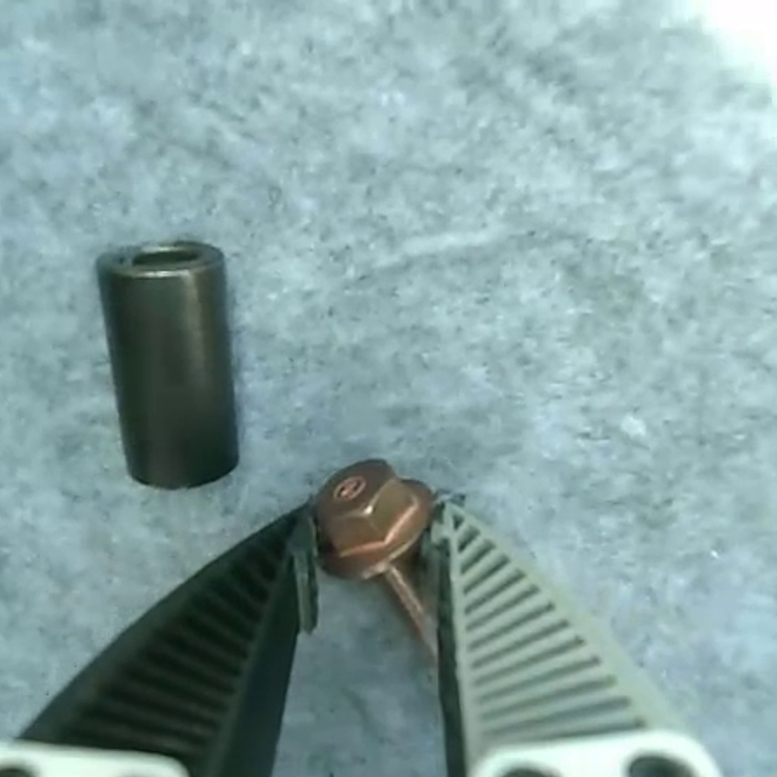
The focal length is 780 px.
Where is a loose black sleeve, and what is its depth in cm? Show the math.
Position in the image: (167, 362)
Endpoints: (158, 244), (185, 488)
Size in the image = √((185 - 158)² + (488 - 244)²) = 245 px
Physical size ≈ 3.6 cm
Distance from the camera = focal length × physical size / size in the image = 780 × 3.6 / 245 = 11.5 cm
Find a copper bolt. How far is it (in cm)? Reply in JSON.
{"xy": [369, 515], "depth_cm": 11.5}
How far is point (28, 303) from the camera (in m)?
0.122
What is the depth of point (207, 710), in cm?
8.6
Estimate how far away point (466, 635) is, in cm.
9.4
